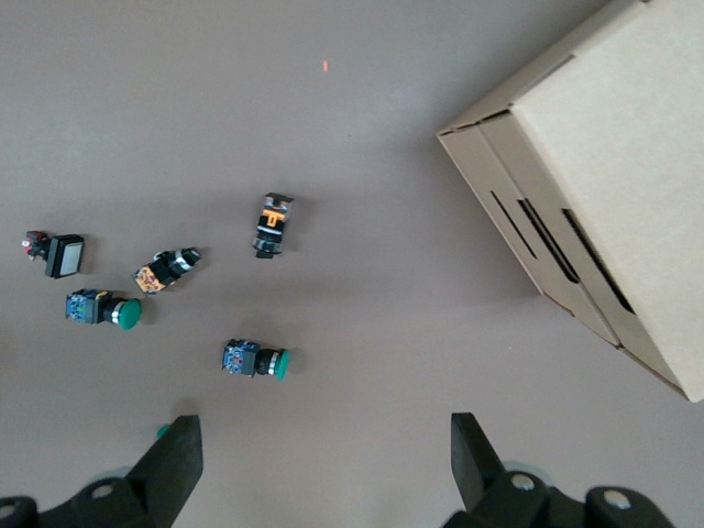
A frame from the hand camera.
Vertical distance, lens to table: 51.5 centimetres.
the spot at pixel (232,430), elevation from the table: 0.0 centimetres.
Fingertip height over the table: 37.0 centimetres.
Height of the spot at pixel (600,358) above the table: 0.0 centimetres.
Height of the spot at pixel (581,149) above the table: 25.3 centimetres.
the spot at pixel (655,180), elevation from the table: 25.3 centimetres.
